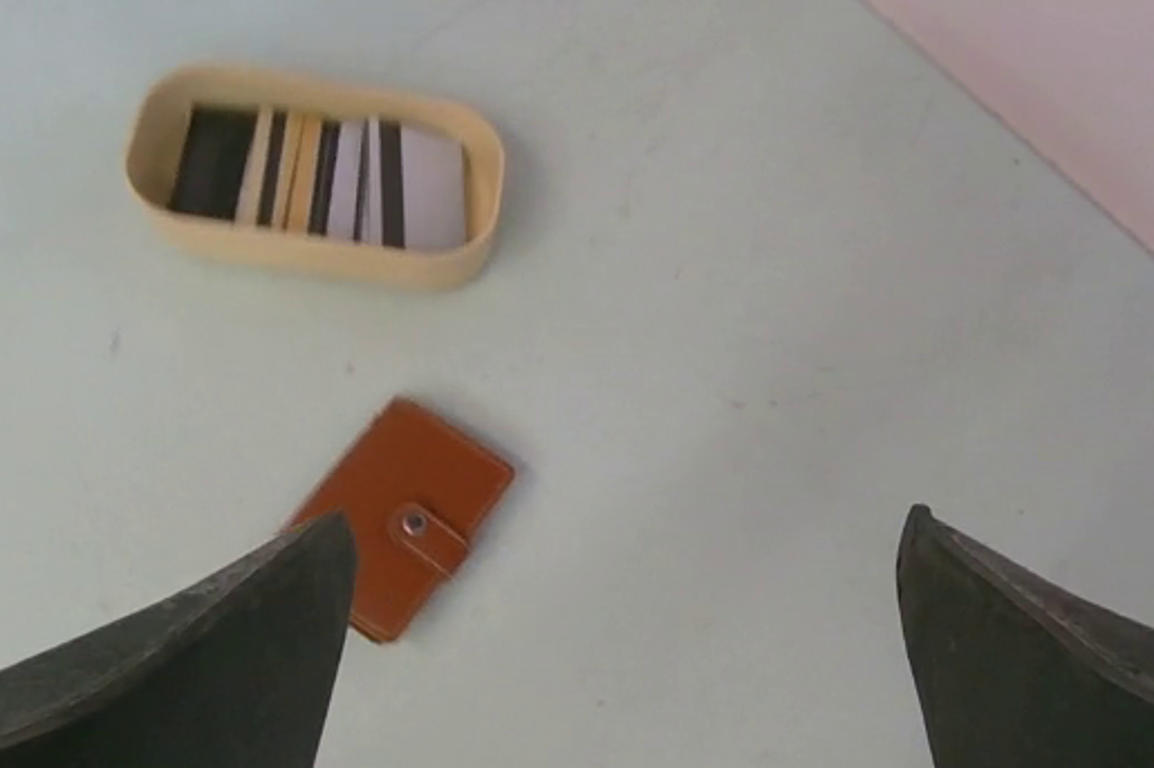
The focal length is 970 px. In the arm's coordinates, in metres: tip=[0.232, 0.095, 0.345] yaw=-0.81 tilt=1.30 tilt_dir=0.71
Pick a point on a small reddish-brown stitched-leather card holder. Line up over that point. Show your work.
Small reddish-brown stitched-leather card holder: at (417, 482)
Where the gripper would land: (493, 739)
Gap right in the picture: about -0.044 m
Gap up in the picture: about 0.116 m
Picture right, in the arm's axes = (cos(yaw), sin(yaw)) = (cos(-0.81), sin(-0.81)) = (0.689, -0.724)
Picture up, in the arm's axes = (-sin(yaw), cos(yaw)) = (0.724, 0.689)
Move = gap right * picture right + gap up * picture up = -0.044 * (0.689, -0.724) + 0.116 * (0.724, 0.689) = (0.054, 0.112) m
Target = tip + move = (0.232, 0.095) + (0.054, 0.112) = (0.286, 0.207) m
Length of the move = sqrt(0.054^2 + 0.112^2) = 0.124 m
Lined up already (within 0.02 m)? 0.124 >= 0.02, so no
